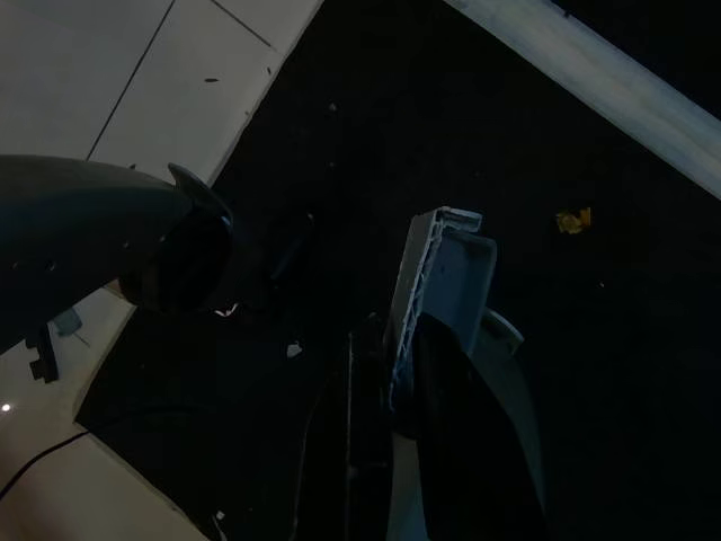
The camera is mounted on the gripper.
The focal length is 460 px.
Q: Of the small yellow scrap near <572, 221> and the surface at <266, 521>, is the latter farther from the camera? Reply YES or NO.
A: YES
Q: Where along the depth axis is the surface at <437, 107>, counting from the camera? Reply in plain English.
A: The photo places the surface at <437, 107> at a depth of 59.5 cm.
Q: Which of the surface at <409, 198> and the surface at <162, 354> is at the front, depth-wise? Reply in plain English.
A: Depth-wise, of the surface at <409, 198> and the surface at <162, 354>, the nearer is the surface at <409, 198>.
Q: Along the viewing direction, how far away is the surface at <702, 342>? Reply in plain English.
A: Along the camera's viewing axis, the surface at <702, 342> is 55.7 cm out.
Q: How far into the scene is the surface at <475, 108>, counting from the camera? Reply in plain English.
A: The range from the camera to the surface at <475, 108> is 58.4 cm.
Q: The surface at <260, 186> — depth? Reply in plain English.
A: In camera coordinates, the surface at <260, 186> has a depth of 66.6 cm.
